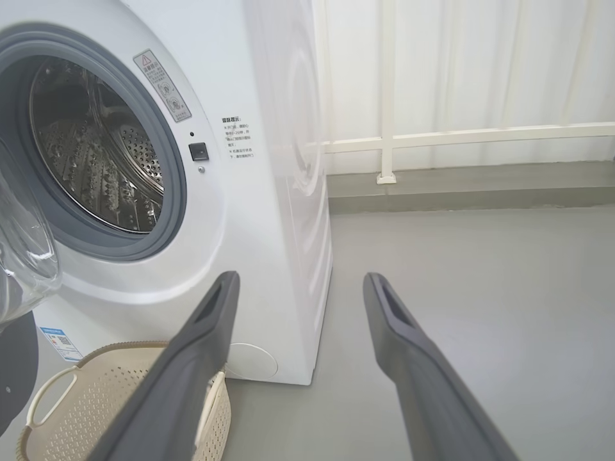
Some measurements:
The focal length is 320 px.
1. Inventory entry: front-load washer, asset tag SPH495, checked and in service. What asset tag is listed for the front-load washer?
The listed asset tag is SPH495.
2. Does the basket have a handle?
Yes, the basket has a handle.
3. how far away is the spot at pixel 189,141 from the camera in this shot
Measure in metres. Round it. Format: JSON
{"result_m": 0.37}
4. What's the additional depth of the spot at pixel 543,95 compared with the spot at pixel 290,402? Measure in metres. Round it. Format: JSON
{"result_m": 0.45}
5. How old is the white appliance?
Can't tell from the photo
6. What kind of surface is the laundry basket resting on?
A smooth gray floor
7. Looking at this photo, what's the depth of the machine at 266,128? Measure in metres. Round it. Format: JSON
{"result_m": 0.34}
